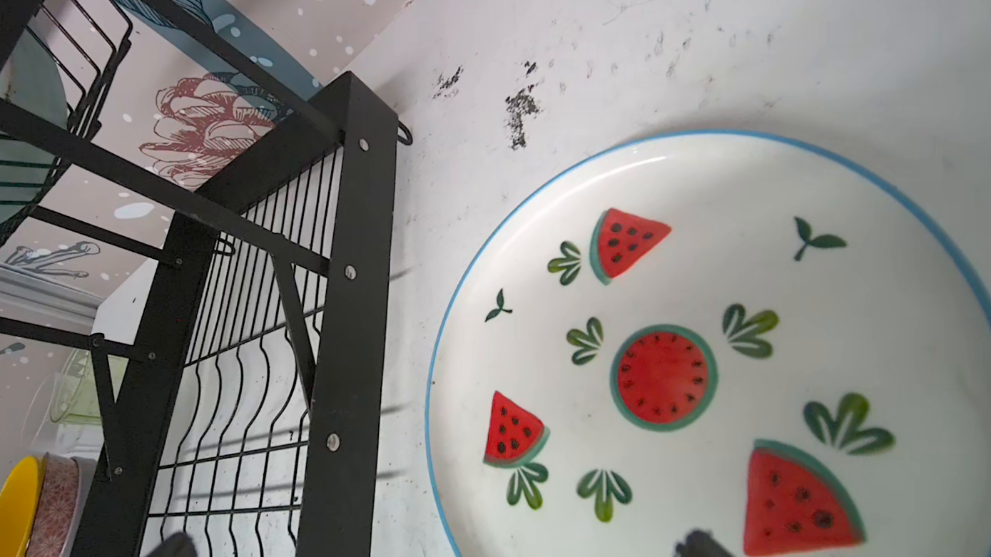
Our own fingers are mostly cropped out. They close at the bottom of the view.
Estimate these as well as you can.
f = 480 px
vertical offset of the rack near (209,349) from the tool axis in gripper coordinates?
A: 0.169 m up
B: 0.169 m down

B: 0.169 m down

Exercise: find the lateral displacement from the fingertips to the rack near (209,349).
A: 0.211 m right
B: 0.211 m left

B: 0.211 m left

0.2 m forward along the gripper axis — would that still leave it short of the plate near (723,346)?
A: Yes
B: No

B: No

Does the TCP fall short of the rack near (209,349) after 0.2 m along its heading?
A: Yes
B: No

A: Yes

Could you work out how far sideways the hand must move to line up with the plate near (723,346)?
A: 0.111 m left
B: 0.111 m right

B: 0.111 m right

